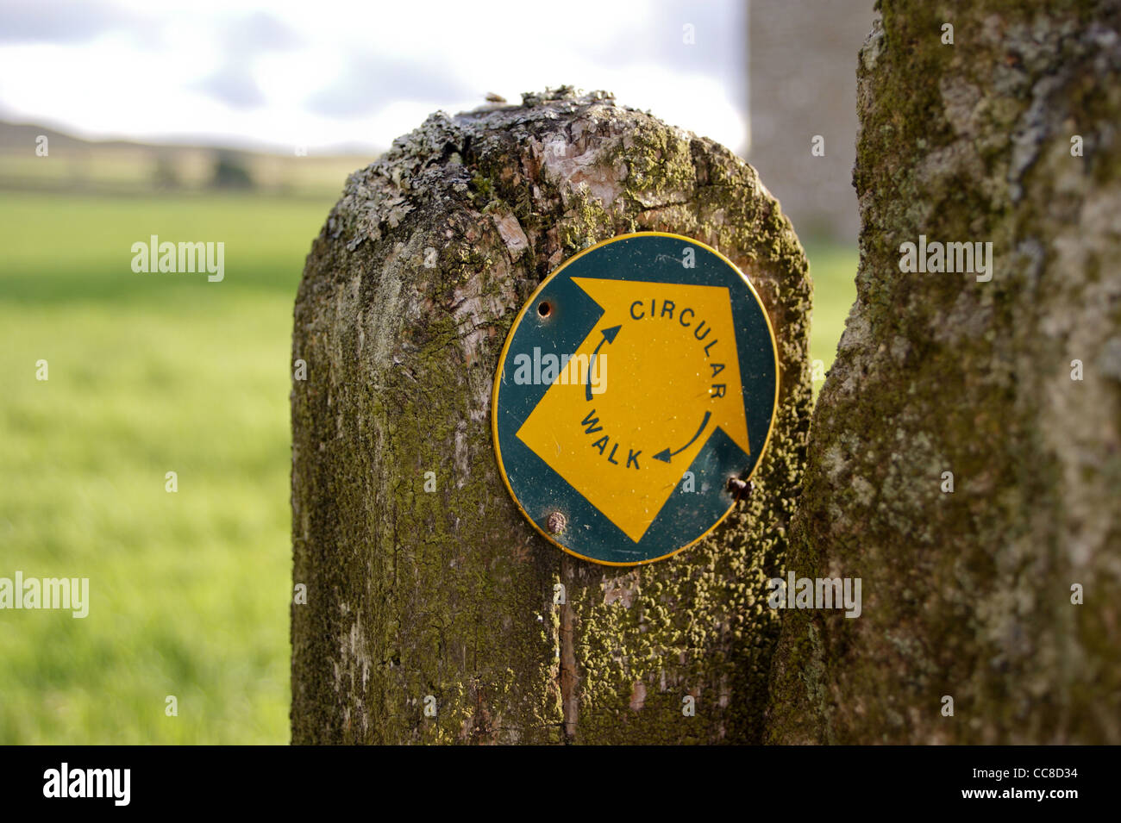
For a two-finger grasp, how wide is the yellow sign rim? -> 7.6 centimetres
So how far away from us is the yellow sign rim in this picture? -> 27.3 centimetres
